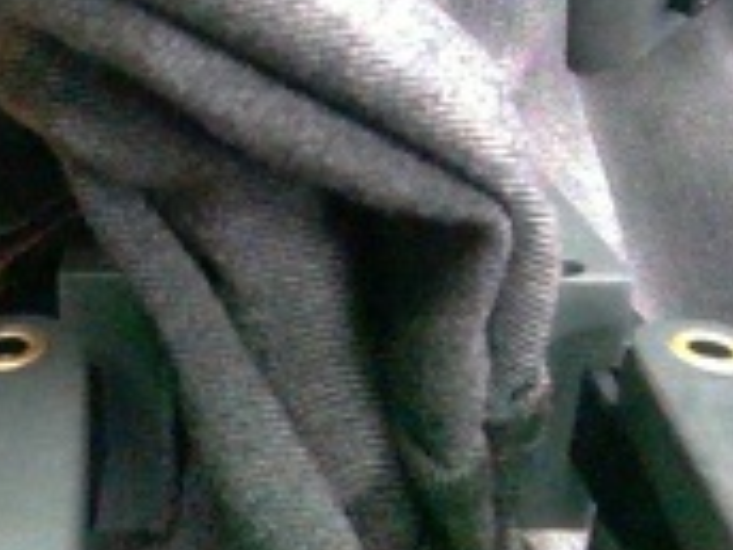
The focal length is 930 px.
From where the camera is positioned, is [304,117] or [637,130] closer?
[304,117]

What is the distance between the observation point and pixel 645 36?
0.176 meters

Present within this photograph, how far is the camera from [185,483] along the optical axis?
0.276 ft

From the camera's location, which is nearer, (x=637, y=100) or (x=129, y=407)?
(x=129, y=407)

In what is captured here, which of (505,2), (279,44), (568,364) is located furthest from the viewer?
(505,2)

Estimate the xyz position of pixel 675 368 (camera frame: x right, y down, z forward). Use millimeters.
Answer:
(23, 7, 75)

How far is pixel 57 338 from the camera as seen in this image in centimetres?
7.4

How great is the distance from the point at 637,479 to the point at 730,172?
0.419ft

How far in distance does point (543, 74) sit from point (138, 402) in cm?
11.6

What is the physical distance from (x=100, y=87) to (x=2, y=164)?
2.5cm

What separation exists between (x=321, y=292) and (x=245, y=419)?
12mm

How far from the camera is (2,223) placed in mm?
90

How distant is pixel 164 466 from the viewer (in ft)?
0.268

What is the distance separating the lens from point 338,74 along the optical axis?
6.2 cm

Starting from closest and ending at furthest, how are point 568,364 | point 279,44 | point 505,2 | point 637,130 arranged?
1. point 279,44
2. point 568,364
3. point 505,2
4. point 637,130

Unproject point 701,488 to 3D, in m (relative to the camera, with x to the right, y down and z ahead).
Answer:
(0.022, 0.014, 0.065)

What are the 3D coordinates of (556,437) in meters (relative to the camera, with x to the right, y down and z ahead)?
(0.017, 0.014, 0.086)

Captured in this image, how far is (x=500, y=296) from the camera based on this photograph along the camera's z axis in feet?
0.245

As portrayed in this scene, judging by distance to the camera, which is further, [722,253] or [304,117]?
[722,253]

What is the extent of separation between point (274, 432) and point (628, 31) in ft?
0.414

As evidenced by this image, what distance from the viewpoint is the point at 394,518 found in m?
0.084

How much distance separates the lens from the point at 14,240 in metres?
0.093

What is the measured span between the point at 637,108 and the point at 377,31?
13.7 cm
